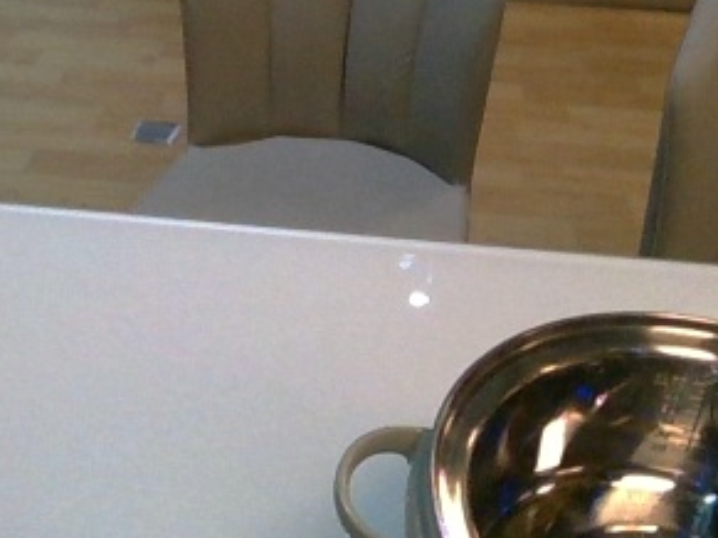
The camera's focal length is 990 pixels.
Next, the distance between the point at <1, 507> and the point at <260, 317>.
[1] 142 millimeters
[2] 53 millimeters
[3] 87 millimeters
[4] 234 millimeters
[4]
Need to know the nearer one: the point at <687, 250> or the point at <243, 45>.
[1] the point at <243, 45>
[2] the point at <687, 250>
[2]
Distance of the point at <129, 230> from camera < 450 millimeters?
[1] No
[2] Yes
[1]
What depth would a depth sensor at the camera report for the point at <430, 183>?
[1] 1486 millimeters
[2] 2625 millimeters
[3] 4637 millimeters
[1]
